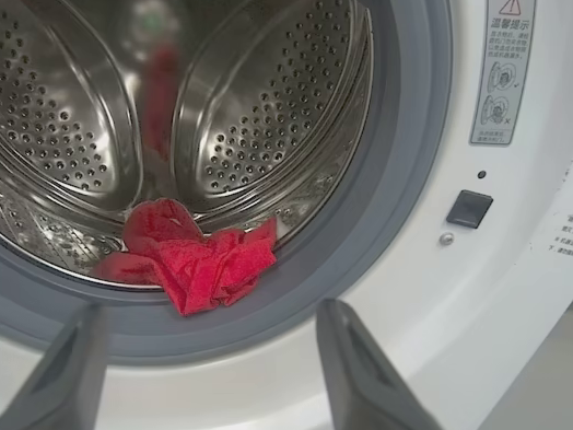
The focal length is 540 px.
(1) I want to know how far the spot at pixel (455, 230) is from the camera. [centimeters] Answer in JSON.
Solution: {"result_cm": 33.7}
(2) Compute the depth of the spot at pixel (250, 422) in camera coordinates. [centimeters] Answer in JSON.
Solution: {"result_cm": 38.2}
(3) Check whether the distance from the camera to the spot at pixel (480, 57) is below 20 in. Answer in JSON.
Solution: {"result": true}
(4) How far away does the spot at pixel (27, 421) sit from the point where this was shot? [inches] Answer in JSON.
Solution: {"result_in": 2.9}
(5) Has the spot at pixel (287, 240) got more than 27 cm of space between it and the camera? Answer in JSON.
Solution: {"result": true}
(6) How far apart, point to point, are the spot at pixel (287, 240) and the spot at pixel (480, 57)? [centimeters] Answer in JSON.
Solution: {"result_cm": 15.9}
